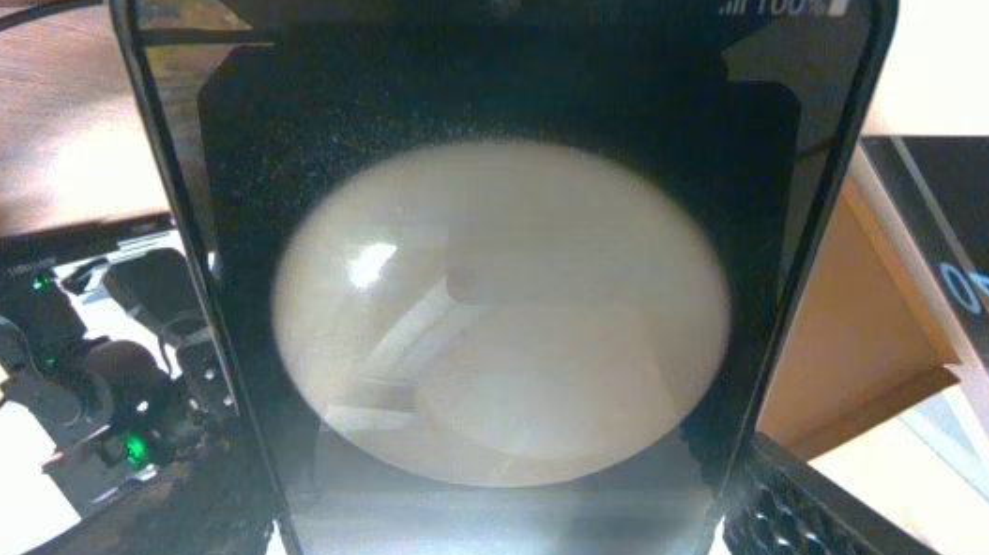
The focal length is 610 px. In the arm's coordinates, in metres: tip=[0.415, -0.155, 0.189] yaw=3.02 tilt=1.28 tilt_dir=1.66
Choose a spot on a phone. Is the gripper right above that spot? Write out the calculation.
Phone: pixel (509, 282)
Spot straight below the gripper: (502, 460)
Gap right in the picture ≈ 0.019 m
Gap up in the picture ≈ 0.021 m
Picture right, in the arm's axes = (cos(yaw), sin(yaw)) = (cos(3.02), sin(3.02)) = (-0.993, 0.121)
Picture up, in the arm's axes = (-sin(yaw), cos(yaw)) = (-0.121, -0.993)
Move = gap right · picture right + gap up · picture up = 0.019 · (-0.993, 0.121) + 0.021 · (-0.121, -0.993) = (-0.021, -0.019) m
New position = tip + move = (0.415, -0.155) + (-0.021, -0.019) = (0.394, -0.174) m
Distance to move = √((-0.021)² + (-0.019)²) = 0.028 m
Lined up (within 0.02 m)? 0.028 ≥ 0.02, so no
